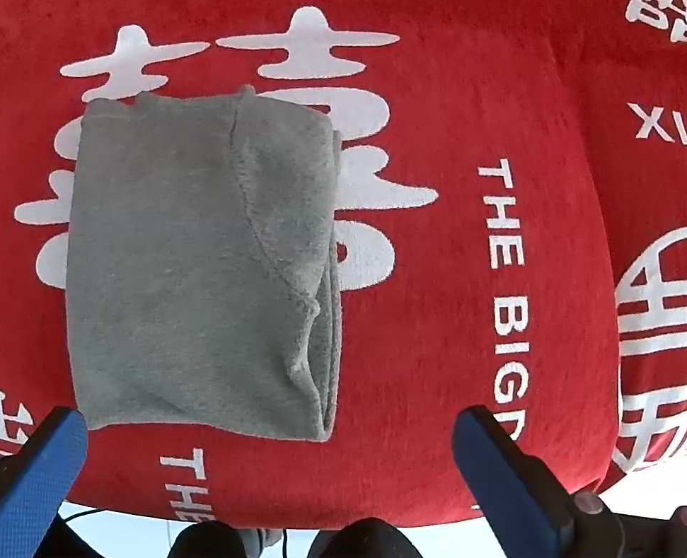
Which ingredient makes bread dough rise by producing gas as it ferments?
Yeast
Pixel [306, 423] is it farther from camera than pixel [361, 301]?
no
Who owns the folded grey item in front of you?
Can't tell from the photo
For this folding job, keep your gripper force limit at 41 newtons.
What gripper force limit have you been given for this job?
My gripper force limit is 41 newtons.
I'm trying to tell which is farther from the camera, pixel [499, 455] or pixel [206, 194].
pixel [206, 194]
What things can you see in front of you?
Folded grey garment, red printed fabric, blue-padded gripper fingers
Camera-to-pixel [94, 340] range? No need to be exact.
approximately 267 mm
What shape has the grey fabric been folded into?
Roughly a rectangle
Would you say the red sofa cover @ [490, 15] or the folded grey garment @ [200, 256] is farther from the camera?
the red sofa cover
